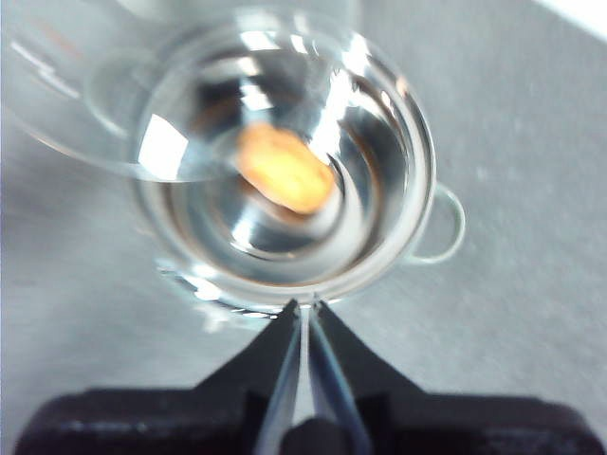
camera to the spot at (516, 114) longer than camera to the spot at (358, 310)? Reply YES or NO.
YES.
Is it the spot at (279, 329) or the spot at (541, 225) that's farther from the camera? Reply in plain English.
I'd go with the spot at (541, 225).
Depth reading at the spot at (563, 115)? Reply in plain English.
It's roughly 21.4 inches from the lens.
